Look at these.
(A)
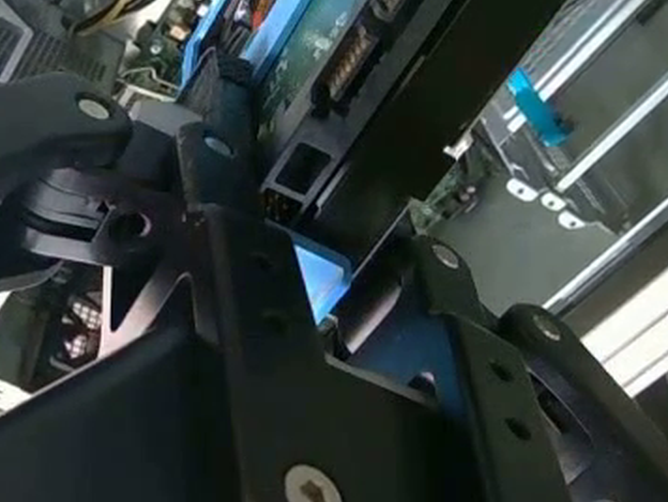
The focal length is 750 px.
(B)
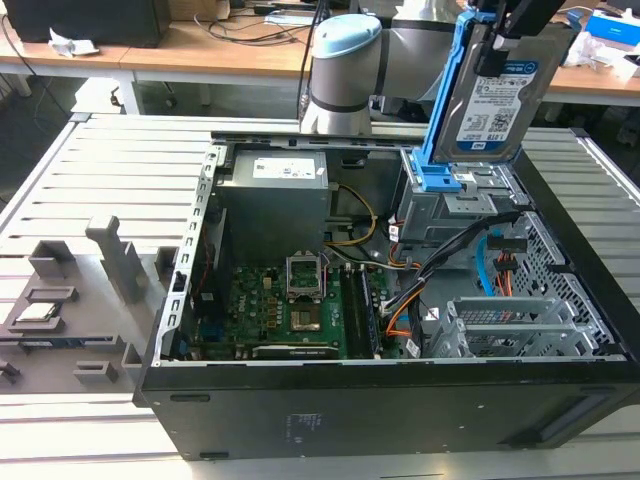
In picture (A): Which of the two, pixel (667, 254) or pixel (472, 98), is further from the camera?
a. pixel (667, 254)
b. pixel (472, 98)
a.
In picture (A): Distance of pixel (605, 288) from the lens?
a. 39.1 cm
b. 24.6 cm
a.
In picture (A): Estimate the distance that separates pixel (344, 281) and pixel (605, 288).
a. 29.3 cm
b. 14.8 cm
a.
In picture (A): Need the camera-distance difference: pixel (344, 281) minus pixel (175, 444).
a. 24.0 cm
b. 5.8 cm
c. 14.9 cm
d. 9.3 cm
b.
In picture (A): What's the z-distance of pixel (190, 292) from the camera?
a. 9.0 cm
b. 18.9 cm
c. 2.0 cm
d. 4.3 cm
a.
